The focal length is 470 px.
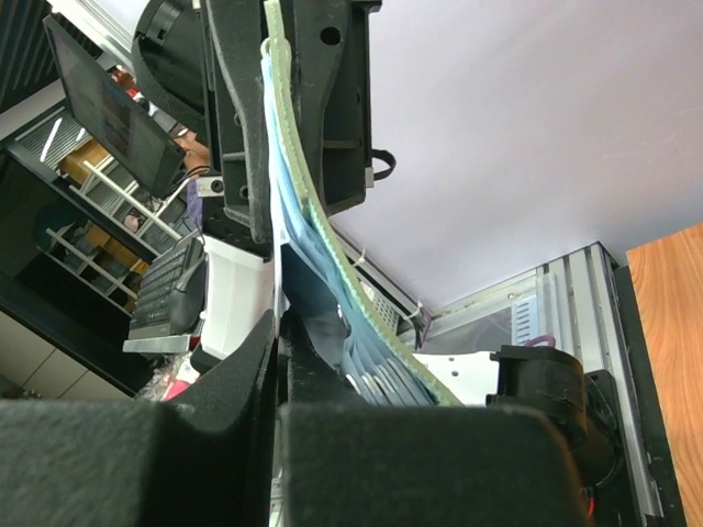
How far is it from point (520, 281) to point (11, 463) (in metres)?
0.757

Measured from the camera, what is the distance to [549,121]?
58.3cm

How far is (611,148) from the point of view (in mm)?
587

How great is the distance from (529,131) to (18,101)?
15.510 ft

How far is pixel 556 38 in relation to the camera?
52.1 cm

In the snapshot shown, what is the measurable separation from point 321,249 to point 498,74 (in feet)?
1.775

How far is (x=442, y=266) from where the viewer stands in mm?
775

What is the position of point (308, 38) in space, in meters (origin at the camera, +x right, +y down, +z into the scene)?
(-0.015, -0.079, 0.164)

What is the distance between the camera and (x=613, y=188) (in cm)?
61.9

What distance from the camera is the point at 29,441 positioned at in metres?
0.030

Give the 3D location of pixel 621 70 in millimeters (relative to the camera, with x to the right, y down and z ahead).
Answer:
(284, -205, 529)

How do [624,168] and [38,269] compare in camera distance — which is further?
[38,269]

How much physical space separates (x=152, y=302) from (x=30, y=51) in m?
4.061

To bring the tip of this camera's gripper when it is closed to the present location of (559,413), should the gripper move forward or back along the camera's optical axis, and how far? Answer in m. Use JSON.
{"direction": "forward", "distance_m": 0.244}

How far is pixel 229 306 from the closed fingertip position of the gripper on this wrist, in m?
0.285

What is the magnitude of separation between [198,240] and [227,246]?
1.097ft

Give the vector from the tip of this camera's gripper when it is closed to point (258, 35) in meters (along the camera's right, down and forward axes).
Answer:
(-0.011, -0.100, 0.016)

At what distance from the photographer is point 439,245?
746 mm

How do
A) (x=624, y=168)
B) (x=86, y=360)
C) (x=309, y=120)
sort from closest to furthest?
(x=309, y=120) < (x=624, y=168) < (x=86, y=360)

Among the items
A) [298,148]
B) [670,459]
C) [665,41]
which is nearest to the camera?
[298,148]

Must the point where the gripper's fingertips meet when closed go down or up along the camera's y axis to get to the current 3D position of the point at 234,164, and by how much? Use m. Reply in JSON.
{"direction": "up", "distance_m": 0.060}

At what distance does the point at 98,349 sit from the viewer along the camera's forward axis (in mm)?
3924

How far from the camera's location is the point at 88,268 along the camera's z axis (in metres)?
4.073

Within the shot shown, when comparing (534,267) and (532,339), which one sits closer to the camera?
(532,339)

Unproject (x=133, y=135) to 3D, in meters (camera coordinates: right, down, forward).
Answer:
(-0.285, -0.167, 0.589)

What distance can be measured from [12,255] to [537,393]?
4545mm

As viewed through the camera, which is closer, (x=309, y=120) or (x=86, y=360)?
(x=309, y=120)
